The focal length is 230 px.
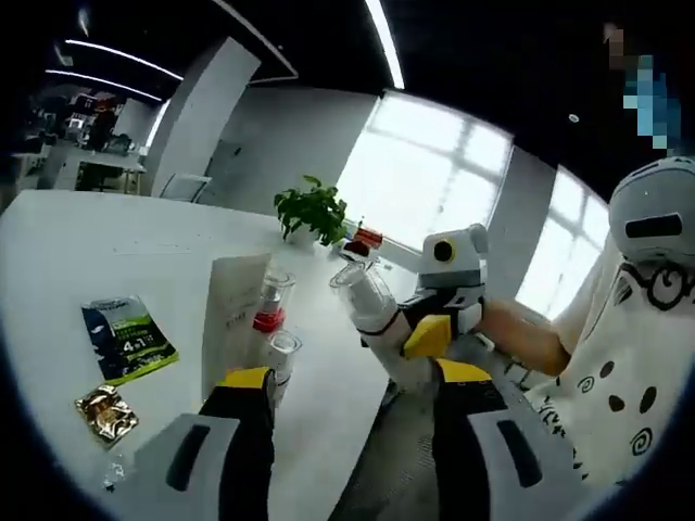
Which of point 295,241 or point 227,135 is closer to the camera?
point 295,241

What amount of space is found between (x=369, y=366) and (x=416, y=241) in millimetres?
2189

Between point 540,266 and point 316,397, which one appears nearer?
point 316,397

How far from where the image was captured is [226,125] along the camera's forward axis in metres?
2.884

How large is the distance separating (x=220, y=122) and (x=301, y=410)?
3.209m

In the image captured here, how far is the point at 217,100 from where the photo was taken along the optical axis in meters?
1.946

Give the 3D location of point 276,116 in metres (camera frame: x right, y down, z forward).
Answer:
(-1.095, -2.051, 2.703)

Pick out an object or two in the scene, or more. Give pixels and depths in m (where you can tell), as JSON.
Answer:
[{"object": "potted plant", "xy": [313, 210], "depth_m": 1.005}, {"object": "white table", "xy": [98, 244]}, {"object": "white carton", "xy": [232, 317], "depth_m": 0.136}, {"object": "green sachet", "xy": [126, 340]}, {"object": "person", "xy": [635, 358]}, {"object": "red collar", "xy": [268, 320], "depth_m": 0.185}]

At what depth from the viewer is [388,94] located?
7.875ft

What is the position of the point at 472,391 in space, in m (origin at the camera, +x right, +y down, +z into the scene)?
(0.049, 0.053, 0.072)

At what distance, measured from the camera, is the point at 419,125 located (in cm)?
234.2

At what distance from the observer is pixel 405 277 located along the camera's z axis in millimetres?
1541

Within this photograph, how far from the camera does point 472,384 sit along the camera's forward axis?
0.251 ft

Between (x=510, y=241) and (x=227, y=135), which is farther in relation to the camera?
(x=227, y=135)

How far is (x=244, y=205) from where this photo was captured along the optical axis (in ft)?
9.341

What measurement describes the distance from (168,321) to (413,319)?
13.37 inches

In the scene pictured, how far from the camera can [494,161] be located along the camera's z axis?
2136 millimetres

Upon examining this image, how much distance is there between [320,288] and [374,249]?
3.533 feet
